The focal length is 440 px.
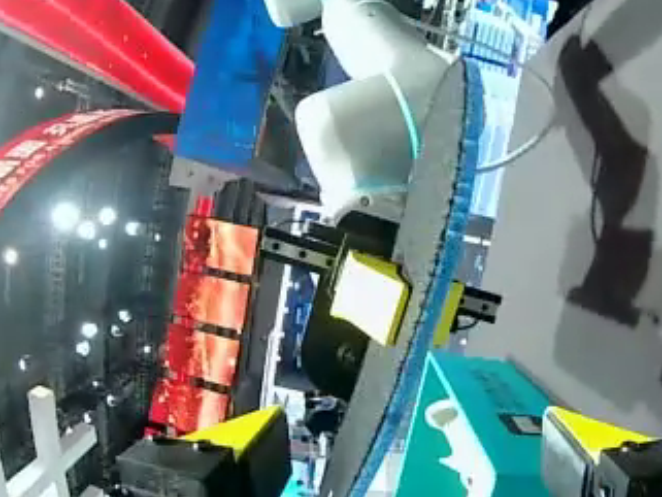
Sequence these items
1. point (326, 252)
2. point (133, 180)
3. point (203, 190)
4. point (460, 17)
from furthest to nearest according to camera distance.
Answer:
1. point (203, 190)
2. point (133, 180)
3. point (460, 17)
4. point (326, 252)

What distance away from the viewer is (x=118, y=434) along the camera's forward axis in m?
6.114

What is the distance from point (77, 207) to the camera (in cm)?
481.5

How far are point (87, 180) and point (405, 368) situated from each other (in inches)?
228.22

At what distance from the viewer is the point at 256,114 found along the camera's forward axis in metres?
2.343

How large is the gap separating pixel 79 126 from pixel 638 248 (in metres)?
5.488

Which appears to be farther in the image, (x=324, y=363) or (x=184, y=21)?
(x=184, y=21)

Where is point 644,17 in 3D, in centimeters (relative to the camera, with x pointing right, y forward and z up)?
(36.2, 37.6, 29.4)

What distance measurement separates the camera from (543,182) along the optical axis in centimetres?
65.4

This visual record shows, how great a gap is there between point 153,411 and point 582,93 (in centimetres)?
775.5

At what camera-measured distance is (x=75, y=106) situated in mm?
4533

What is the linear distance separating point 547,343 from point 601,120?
1.041 feet

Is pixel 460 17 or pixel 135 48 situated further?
pixel 135 48

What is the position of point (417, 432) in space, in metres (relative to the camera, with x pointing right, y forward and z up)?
(0.132, 0.668, -0.304)

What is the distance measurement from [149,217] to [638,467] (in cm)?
689.6

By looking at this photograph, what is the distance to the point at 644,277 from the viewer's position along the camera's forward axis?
0.344 metres

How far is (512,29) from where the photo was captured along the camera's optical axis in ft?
6.720

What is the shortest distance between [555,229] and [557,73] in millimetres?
305

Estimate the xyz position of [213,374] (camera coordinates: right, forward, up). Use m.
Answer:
(-1.954, 6.657, -1.959)

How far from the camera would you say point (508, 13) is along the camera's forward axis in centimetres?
203.7

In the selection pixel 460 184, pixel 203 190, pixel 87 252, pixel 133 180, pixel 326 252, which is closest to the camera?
pixel 460 184

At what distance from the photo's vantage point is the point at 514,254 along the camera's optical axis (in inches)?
28.88
